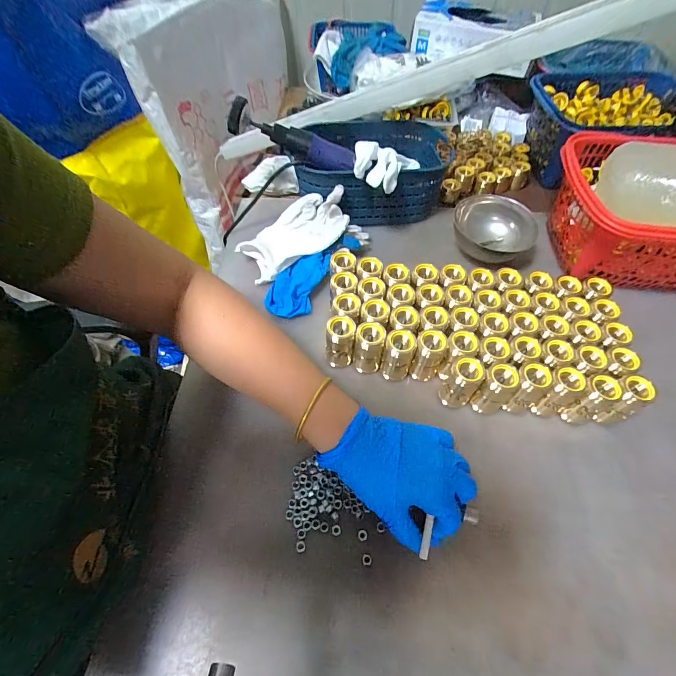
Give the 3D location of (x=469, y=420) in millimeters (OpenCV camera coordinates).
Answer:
(137, 86, 381)

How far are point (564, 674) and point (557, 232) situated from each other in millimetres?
458

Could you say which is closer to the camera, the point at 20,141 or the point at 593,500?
the point at 20,141

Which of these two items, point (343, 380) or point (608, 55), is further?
point (608, 55)

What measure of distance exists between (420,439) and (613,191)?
38.2 cm

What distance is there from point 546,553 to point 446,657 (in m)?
0.121

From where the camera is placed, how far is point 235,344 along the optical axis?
307mm

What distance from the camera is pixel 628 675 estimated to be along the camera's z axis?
0.911 ft

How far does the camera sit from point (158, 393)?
34.8 cm

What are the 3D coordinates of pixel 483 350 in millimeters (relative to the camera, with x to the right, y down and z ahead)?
(149, 13, 376)

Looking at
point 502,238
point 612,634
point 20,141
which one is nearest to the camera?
point 20,141

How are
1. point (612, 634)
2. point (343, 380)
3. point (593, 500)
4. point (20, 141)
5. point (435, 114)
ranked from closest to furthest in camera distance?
point (20, 141) < point (612, 634) < point (593, 500) < point (343, 380) < point (435, 114)

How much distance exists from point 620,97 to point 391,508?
709 mm

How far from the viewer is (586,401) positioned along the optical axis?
1.150 feet

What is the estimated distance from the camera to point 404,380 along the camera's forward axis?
1.398ft

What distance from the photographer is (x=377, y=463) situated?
0.307 metres

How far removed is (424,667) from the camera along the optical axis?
28.6 centimetres

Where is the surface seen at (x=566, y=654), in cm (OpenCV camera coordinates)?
(18.1, 25.0, 28.7)

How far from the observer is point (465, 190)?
0.580 meters

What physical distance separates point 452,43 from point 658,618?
0.821 m

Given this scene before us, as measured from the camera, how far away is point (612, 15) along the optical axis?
38.8 cm

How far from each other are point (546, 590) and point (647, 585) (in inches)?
3.38
